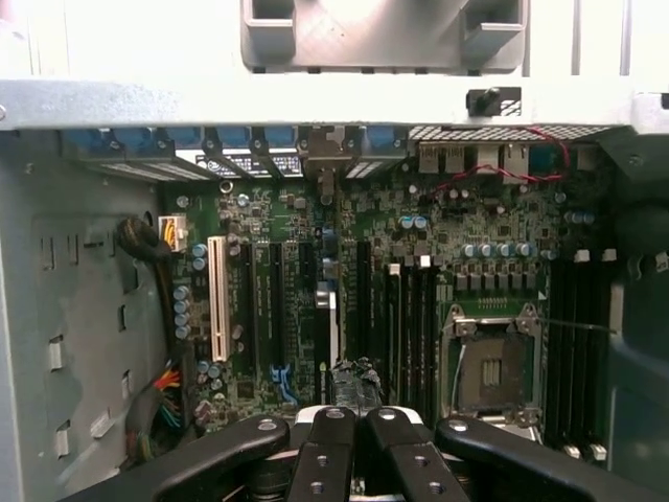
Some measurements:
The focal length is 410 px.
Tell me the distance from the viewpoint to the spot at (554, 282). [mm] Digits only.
303
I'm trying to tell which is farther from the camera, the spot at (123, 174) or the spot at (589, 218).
spot at (589, 218)
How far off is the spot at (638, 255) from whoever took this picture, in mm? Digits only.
280
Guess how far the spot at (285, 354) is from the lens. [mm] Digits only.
297
